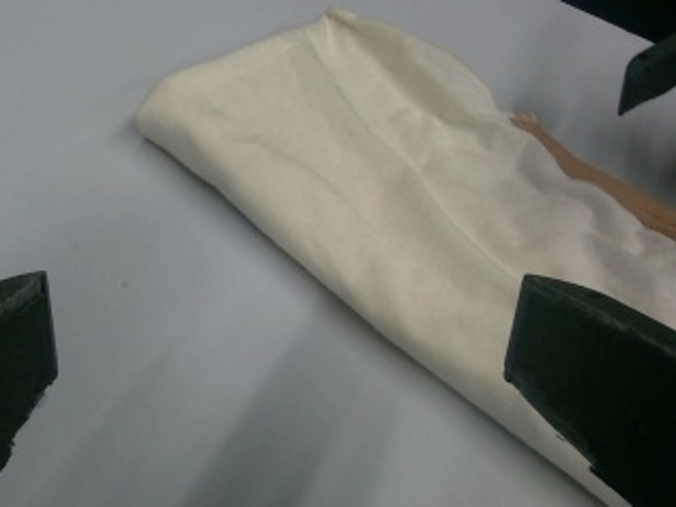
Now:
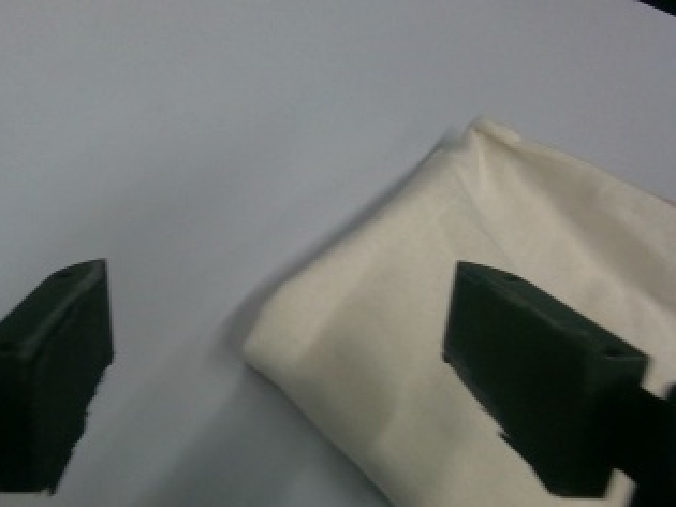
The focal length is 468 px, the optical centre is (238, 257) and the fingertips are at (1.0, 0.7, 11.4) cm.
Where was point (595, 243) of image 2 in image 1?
[404, 84]
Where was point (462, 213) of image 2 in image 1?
[304, 51]
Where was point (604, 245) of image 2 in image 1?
[409, 85]
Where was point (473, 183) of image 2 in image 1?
[320, 44]
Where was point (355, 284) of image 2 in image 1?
[221, 79]
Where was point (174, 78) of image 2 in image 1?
out of view
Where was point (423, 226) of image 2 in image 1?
[273, 53]
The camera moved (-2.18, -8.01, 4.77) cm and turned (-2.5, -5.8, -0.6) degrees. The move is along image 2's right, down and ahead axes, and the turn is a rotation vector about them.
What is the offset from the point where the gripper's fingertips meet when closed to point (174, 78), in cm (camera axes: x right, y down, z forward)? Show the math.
In image 1: out of view, so can't triangulate
Estimated depth ≈ 19.3 cm
Right of the camera = (x − centre x) × depth ÷ focal length = (174 − 238) × 19.3 ÷ 468 = -2.6 cm
Down from the camera = (y − centre y) × depth ÷ focal length = (78 − 257) × 19.3 ÷ 468 = -7.4 cm
Offset = (right, down, depth) − fingertips = (-2.6, -7.4, 19.3) − (1.0, 0.7, 11.4) = (-3.6, -8.1, 7.9) cm
Would closing now pinch that exact spot? no
